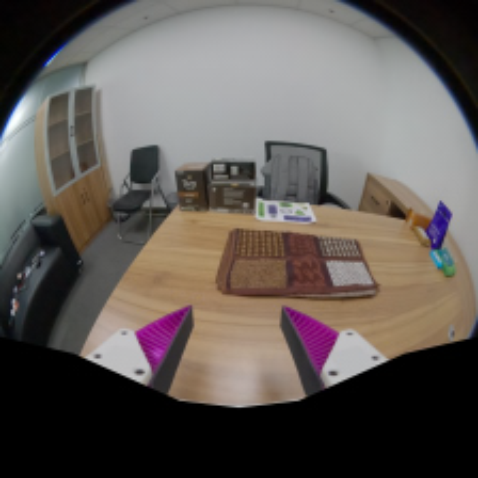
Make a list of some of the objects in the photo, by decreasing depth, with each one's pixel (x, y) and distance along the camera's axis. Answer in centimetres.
black office chair: [146, 161]; 157.5 cm
wooden cabinet: [378, 197]; 101.6 cm
black office chair: [293, 171]; 96.6 cm
gray backpack: [287, 178]; 95.6 cm
white printed paper: [293, 212]; 59.5 cm
black cardboard box: [233, 197]; 55.3 cm
black cardboard box: [190, 180]; 53.1 cm
black cardboard box: [218, 169]; 50.9 cm
brown patterned cloth: [252, 261]; 40.0 cm

